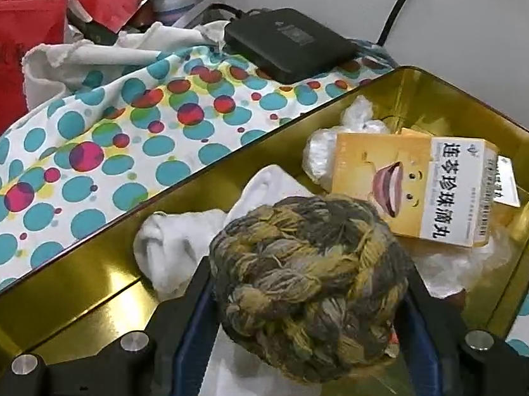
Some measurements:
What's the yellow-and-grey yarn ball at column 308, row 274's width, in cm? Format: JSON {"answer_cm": 4.7}
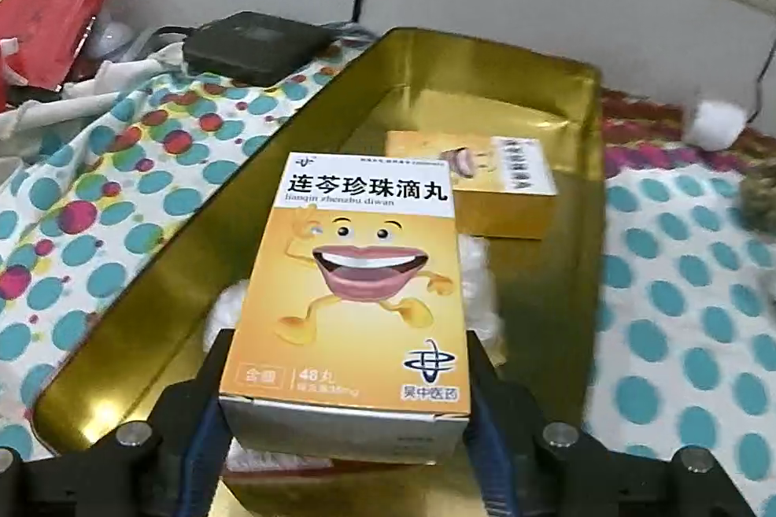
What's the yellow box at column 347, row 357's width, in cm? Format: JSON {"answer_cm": 5.0}
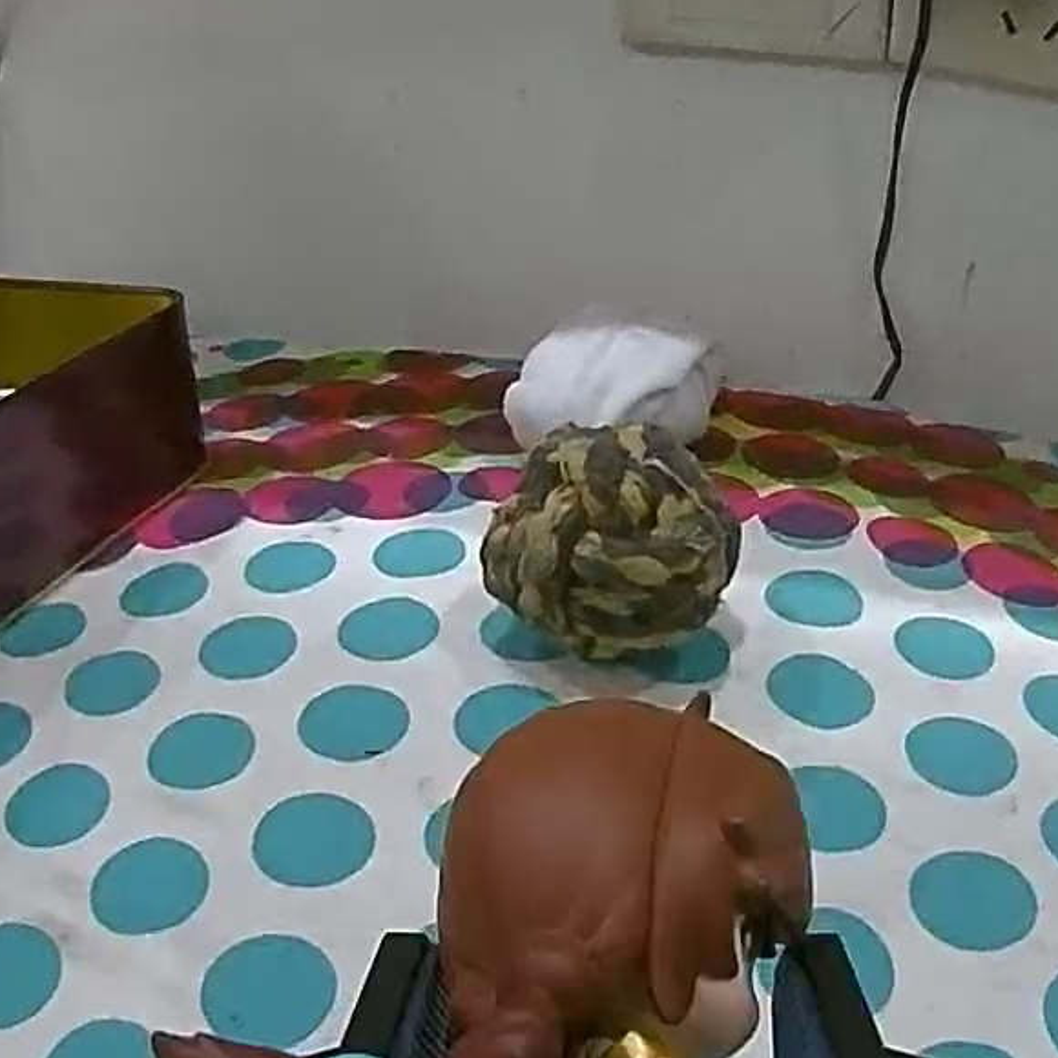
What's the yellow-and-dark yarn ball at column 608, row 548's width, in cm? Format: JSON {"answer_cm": 4.9}
